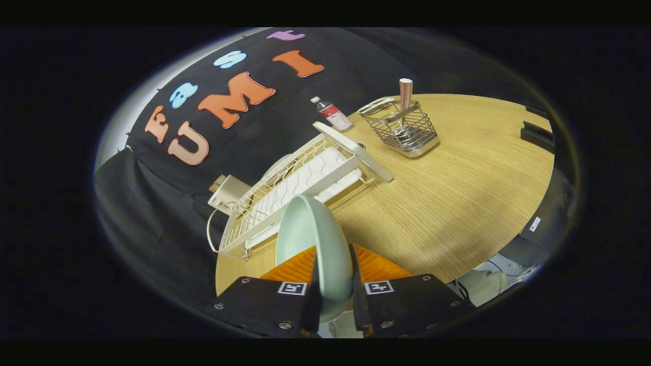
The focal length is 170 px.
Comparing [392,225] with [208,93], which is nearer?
[392,225]

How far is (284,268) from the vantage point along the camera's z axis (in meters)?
0.097

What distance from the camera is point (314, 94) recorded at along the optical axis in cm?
67.2

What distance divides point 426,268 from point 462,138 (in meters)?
0.253

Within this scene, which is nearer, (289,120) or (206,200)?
(289,120)

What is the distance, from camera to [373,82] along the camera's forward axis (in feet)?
2.144

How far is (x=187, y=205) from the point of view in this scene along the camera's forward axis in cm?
84.3

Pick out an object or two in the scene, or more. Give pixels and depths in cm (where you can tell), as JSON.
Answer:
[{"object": "wooden table", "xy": [457, 203], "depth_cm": 15.5}, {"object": "dish rack", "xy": [300, 187]}, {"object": "plate", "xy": [312, 229]}]

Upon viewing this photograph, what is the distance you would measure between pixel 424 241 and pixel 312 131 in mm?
775

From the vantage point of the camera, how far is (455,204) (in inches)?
6.20

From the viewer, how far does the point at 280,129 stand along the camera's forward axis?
755 mm

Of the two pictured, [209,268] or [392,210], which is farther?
[209,268]

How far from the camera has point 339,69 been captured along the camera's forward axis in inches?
23.53

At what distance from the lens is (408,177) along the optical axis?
24.4cm

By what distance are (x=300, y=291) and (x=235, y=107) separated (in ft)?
2.940

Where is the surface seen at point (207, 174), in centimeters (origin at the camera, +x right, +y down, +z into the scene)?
(-73.9, -11.2, 82.4)

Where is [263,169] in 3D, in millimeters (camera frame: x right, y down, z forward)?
(-360, -131, 873)

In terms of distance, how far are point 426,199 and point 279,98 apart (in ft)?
2.557
